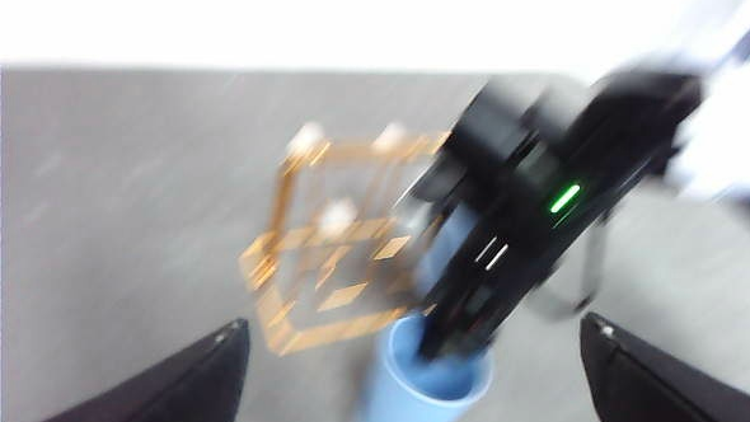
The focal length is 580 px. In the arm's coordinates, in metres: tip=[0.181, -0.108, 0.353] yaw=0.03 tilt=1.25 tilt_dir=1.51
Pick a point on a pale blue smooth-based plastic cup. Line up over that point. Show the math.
Pale blue smooth-based plastic cup: at (413, 395)
Spot straight below the gripper: below the image
Error right in the image: about 0.062 m
Error up in the image: about 0.135 m
Image right, in the arm's axes = (cos(yaw), sin(yaw)) = (cos(0.03), sin(0.03)) = (1.000, 0.030)
Image up, in the arm's axes = (-sin(yaw), cos(yaw)) = (-0.030, 1.000)
Move = error right * image right + error up * image up = 0.062 * (1.000, 0.030) + 0.135 * (-0.030, 1.000) = (0.058, 0.137) m
Goal = tip + move = (0.181, -0.108) + (0.058, 0.137) = (0.239, 0.029) m
Distance to move = sqrt(0.058^2 + 0.137^2) = 0.149 m
Lined up to begin with (within 0.02 m)? 0.149 >= 0.02, so no
